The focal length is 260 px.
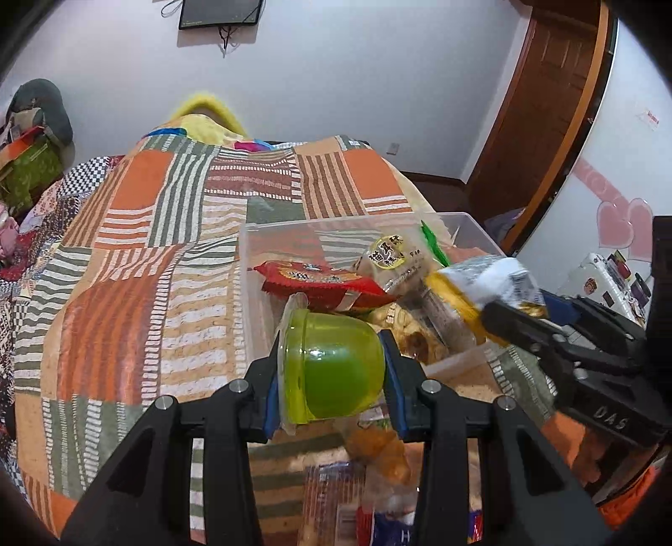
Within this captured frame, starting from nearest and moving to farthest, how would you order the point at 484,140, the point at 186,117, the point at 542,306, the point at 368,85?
1. the point at 542,306
2. the point at 186,117
3. the point at 368,85
4. the point at 484,140

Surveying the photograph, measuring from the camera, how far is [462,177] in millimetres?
2075

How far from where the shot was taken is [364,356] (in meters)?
0.091

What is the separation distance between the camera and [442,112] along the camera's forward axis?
59.61 inches

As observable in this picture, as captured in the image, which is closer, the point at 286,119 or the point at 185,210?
the point at 185,210

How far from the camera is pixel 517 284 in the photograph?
0.402 ft

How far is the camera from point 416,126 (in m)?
1.565

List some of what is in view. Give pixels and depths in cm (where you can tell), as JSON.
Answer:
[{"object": "clear bin", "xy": [471, 222]}, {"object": "green jelly cup", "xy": [331, 365], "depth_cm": 8.7}]

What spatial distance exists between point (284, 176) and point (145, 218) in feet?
0.958

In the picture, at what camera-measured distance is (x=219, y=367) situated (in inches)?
7.42

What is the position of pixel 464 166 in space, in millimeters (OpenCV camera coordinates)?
(1161, -960, 2016)

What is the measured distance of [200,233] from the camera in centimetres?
38.7

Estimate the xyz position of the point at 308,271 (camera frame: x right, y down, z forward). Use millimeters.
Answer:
(-18, 0, 163)

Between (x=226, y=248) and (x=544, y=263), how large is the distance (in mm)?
1320

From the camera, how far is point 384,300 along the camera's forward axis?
0.573ft

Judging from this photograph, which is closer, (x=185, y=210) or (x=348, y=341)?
(x=348, y=341)

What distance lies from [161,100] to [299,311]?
4.904 ft
